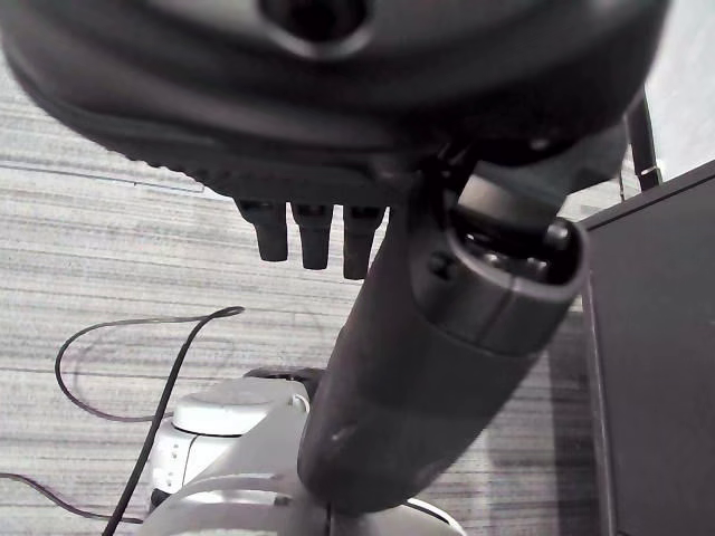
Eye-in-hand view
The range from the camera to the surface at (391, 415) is 8.5 cm.
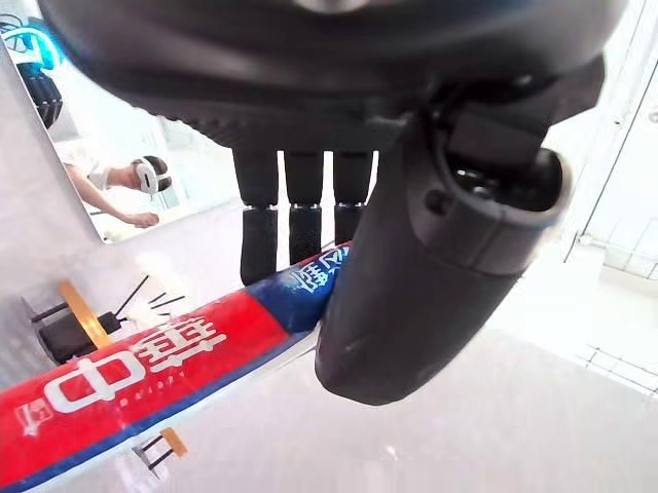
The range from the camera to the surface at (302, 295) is 10.7 cm.
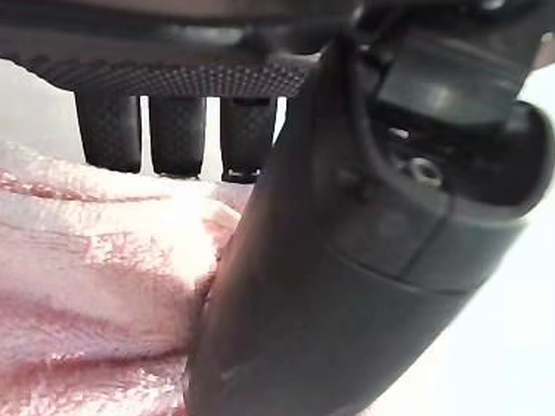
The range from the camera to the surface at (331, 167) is 5.6 cm.
